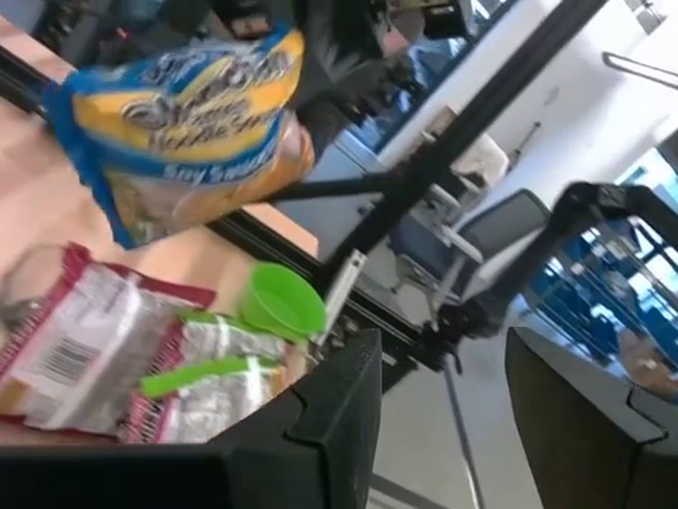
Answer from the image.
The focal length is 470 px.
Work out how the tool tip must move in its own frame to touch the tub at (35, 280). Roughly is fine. left 34cm, down 9cm, forward 28cm
